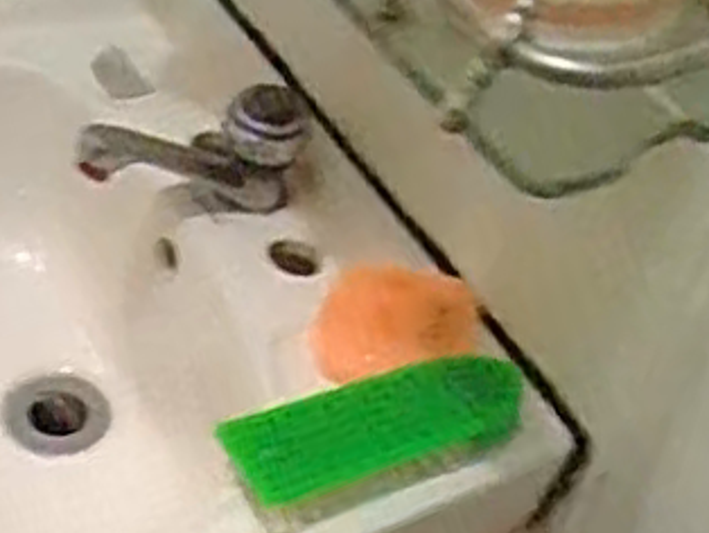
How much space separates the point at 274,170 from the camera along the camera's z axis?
0.713 m

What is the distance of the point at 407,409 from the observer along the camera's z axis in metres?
0.588

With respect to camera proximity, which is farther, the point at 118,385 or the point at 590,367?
the point at 118,385

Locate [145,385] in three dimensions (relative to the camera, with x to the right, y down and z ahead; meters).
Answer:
(-0.123, 0.070, 0.772)

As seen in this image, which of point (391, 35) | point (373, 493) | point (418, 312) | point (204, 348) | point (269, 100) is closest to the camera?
point (391, 35)

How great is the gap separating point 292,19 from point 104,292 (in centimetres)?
21.5

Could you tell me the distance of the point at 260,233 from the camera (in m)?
0.718

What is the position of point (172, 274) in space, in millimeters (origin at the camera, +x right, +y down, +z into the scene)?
(-100, 4, 725)

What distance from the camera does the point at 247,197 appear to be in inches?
28.63

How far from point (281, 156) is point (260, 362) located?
0.123 metres

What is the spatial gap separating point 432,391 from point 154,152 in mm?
206

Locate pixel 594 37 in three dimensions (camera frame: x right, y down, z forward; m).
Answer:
(0.077, -0.074, 0.446)

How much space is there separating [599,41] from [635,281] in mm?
150

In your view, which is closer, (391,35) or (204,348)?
(391,35)

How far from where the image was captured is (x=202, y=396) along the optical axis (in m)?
0.769

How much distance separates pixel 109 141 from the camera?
65.8 cm

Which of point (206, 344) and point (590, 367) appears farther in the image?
point (206, 344)

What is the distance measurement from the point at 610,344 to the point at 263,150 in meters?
0.216

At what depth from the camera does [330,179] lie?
2.397 feet

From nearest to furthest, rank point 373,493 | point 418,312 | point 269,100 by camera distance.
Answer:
point 373,493 < point 418,312 < point 269,100

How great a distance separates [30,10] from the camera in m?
0.827

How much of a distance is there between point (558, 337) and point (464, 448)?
0.075 m

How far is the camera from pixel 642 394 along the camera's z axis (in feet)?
1.935
